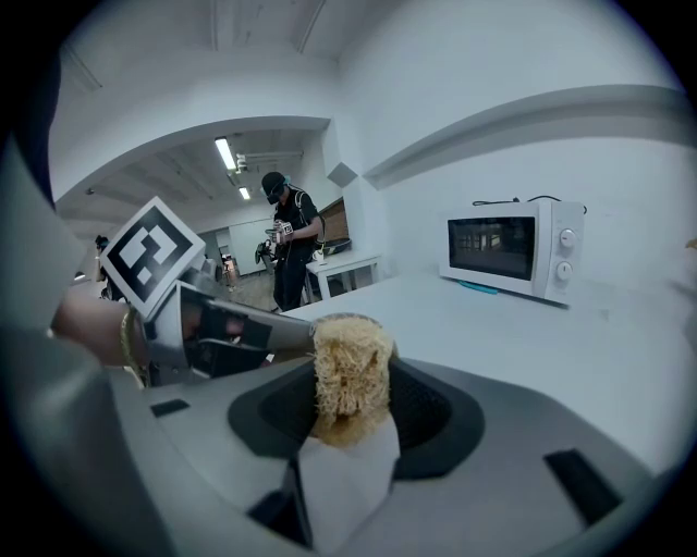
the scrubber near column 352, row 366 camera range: 3.5 inches
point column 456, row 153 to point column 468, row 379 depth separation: 26.6 inches
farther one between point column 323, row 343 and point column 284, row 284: point column 284, row 284
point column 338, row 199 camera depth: 81.3 inches
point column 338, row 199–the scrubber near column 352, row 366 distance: 89.0 inches
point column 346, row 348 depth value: 3.6 inches
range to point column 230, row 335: 4.3 inches
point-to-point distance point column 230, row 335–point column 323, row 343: 3.3 inches
